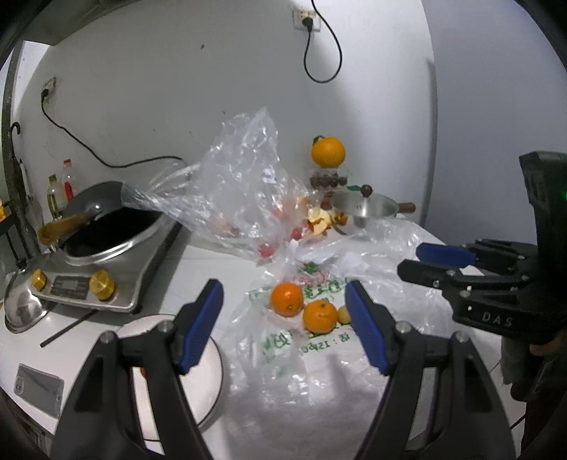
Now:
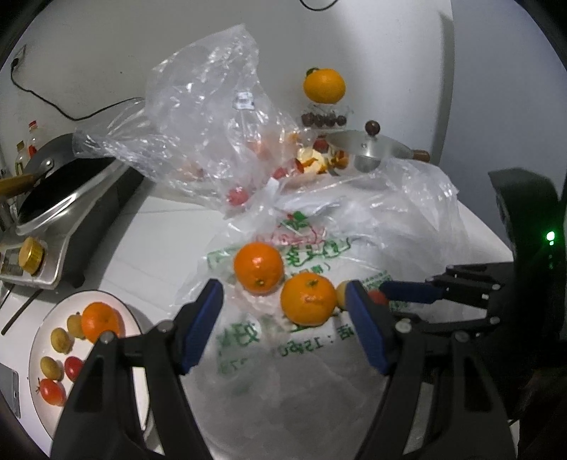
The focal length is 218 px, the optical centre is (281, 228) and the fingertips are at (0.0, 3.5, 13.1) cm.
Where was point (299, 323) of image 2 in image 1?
[314, 331]
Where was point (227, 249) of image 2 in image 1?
[263, 288]
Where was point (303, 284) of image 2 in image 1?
[316, 306]
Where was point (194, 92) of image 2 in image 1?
[233, 170]
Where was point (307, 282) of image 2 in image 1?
[318, 305]
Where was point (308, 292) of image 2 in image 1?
[320, 310]
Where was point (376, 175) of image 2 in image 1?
[363, 233]
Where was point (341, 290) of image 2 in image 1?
[341, 311]
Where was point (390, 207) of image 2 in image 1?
[374, 254]
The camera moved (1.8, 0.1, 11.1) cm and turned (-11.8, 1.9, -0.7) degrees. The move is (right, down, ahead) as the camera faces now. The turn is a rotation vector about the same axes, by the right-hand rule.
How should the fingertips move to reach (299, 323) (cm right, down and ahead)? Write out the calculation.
Same point in image 1: (314, 331)
Lens distortion: too large to triangulate
Estimated depth ≈ 15.6 cm
Right of the camera ≈ 1.4 cm
Down from the camera ≈ 7.3 cm
Offset = (right, down, depth) - fingertips = (1.4, 7.3, 15.6) - (0.0, 3.5, 13.1) = (1.4, 3.8, 2.5) cm
Between the fingers? no
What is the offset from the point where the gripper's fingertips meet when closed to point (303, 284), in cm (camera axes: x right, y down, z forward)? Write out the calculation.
Same point in image 1: (316, 306)
Lens distortion: too large to triangulate
Estimated depth ≈ 15.9 cm
Right of the camera = (x - centre x) × depth / focal length = (303 - 281) × 15.9 / 218 = 1.6 cm
Down from the camera = (y - centre y) × depth / focal length = (284 - 228) × 15.9 / 218 = 4.1 cm
Offset = (right, down, depth) - fingertips = (1.6, 4.1, 15.9) - (0.0, 3.5, 13.1) = (1.6, 0.6, 2.8) cm
Between the fingers? no
